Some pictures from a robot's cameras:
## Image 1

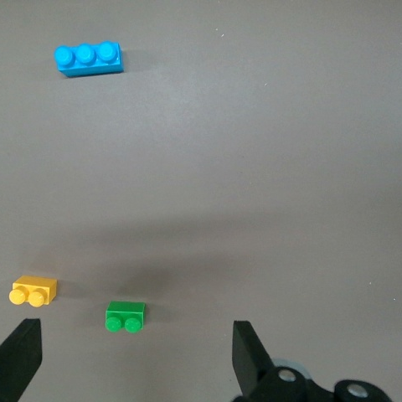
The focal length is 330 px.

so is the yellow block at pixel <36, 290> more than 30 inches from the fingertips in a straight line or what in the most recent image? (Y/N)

N

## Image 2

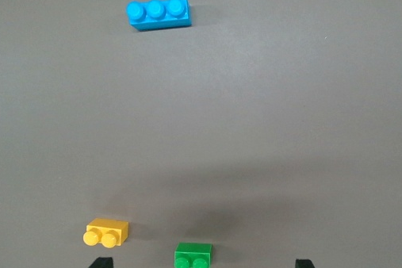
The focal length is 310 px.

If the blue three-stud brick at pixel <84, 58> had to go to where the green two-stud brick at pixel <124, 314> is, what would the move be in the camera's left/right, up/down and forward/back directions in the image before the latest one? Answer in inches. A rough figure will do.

2 inches to the right; 15 inches down; 3 inches forward

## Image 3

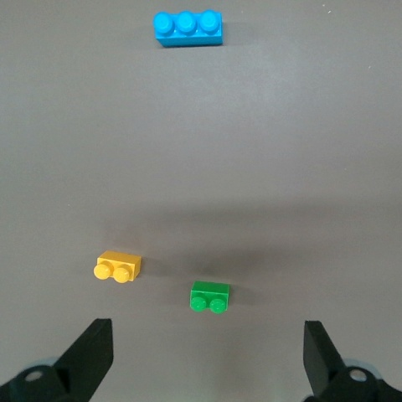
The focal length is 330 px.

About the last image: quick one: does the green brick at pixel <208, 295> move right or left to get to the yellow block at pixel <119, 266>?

left

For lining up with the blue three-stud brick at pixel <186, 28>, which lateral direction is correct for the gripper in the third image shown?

left

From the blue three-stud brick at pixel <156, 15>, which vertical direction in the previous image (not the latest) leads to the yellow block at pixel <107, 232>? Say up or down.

down

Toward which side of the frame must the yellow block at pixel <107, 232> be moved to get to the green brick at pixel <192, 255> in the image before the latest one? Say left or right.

right

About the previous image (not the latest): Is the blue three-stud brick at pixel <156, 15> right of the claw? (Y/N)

N

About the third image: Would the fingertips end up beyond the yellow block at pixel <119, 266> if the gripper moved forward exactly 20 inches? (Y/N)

Y

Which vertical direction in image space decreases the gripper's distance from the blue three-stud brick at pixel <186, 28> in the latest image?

up

